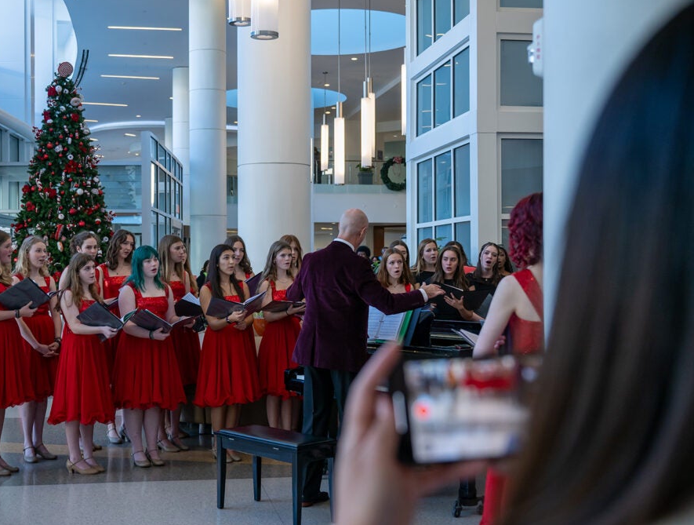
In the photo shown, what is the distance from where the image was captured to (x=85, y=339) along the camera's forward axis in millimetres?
6489

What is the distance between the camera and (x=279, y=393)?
714 centimetres

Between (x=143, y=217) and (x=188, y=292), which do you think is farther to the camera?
(x=143, y=217)

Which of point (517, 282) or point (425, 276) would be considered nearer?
point (517, 282)

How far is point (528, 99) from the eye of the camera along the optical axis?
1021cm

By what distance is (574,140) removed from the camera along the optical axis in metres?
2.49

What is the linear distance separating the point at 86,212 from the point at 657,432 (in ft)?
41.9

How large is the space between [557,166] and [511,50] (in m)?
7.99

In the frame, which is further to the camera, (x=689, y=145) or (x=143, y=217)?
(x=143, y=217)

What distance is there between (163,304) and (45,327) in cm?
100

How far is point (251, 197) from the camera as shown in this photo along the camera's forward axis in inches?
370

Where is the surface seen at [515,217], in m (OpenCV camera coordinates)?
(0.78, -0.21, 4.04)

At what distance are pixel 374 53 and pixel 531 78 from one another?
14.1m

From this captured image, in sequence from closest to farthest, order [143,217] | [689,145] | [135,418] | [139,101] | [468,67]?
[689,145], [135,418], [468,67], [143,217], [139,101]

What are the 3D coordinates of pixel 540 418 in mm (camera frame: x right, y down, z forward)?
(130, 105, 585)

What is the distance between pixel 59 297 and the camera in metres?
6.79

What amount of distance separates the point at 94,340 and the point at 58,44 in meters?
22.6

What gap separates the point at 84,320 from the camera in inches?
250

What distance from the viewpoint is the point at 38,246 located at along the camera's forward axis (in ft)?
23.0

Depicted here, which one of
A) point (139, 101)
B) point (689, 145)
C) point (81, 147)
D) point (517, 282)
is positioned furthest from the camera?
point (139, 101)

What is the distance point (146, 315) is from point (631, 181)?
6.17 meters

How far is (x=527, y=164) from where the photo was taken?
10.2m

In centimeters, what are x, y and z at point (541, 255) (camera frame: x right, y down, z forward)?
(87, -3, 388)
